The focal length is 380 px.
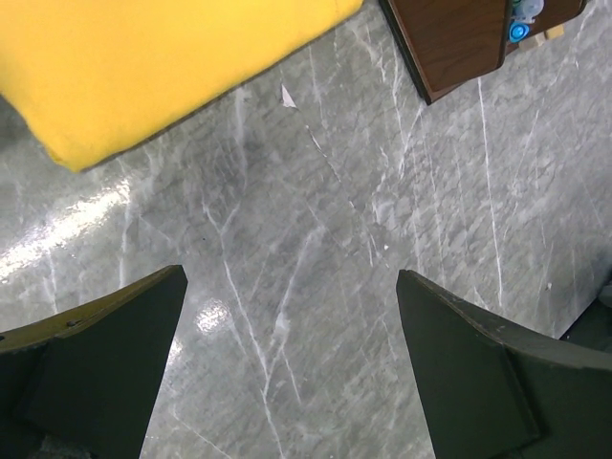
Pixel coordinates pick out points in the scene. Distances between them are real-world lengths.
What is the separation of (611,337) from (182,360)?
0.554 metres

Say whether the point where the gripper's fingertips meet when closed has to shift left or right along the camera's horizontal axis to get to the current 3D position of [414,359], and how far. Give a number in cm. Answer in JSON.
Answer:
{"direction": "right", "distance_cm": 4.2}

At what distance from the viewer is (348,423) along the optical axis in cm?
36.2

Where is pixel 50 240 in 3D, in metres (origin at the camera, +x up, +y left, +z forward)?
(-0.006, 0.176, 0.256)

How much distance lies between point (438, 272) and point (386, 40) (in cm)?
22.9

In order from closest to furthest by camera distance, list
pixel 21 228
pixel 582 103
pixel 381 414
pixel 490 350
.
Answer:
pixel 490 350 → pixel 21 228 → pixel 381 414 → pixel 582 103

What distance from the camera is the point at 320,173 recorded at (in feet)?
1.070

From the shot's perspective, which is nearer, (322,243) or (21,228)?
(21,228)

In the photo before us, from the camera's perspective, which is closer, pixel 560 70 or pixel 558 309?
pixel 560 70

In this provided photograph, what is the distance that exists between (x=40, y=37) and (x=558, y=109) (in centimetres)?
49.8

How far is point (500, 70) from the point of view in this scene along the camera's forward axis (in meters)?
0.391

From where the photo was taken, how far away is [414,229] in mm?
368

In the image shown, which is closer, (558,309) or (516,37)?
(516,37)

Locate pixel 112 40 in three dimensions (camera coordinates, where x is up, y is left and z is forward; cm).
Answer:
(11.9, 12.0, 23.1)

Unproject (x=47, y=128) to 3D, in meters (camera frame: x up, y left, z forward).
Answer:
(0.061, 0.153, 0.219)

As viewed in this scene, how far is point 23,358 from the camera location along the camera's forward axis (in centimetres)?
6.5

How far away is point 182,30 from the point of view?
0.246 metres

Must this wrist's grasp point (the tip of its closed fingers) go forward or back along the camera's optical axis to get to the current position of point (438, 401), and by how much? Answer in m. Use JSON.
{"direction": "back", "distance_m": 0.046}

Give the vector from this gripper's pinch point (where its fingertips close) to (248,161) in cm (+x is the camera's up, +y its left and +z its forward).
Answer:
(7.5, 4.0, 15.2)

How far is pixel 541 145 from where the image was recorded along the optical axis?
42.4cm

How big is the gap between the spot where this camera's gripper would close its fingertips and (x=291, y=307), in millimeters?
185

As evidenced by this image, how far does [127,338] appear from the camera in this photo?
0.103 meters

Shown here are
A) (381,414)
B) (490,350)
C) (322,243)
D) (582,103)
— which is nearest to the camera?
(490,350)

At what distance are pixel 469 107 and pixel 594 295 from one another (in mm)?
318

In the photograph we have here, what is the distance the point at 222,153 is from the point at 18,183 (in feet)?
0.450

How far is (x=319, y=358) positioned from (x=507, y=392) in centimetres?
28.9

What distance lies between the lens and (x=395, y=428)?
0.384 m
